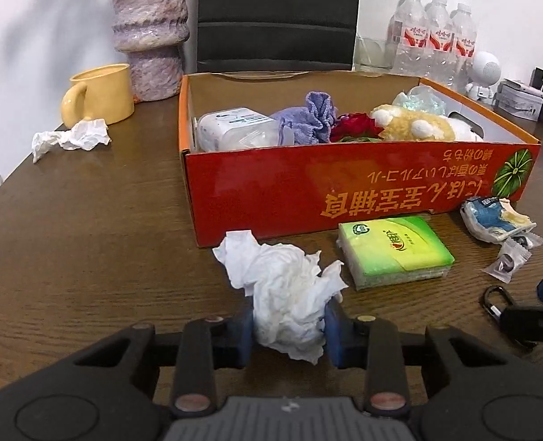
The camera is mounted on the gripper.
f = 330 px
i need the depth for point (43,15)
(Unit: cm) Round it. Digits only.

47

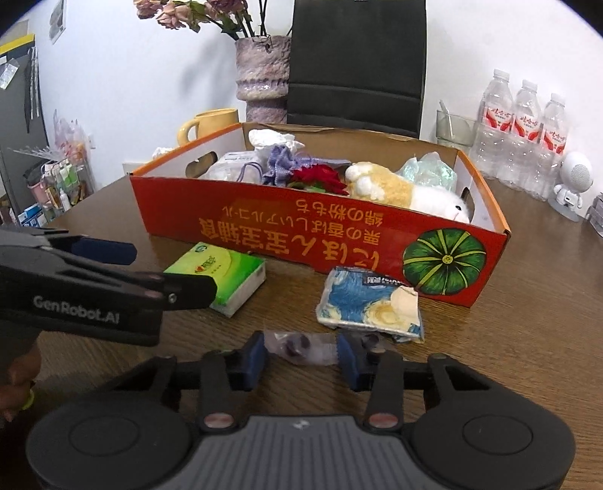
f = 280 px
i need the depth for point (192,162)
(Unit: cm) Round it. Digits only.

32

